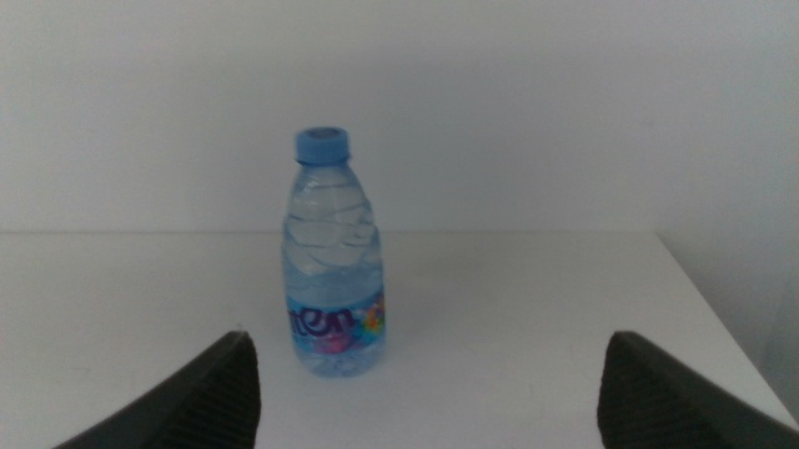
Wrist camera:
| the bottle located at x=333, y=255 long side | 165 mm |
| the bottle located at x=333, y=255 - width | 63 mm |
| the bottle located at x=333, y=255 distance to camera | 344 mm |
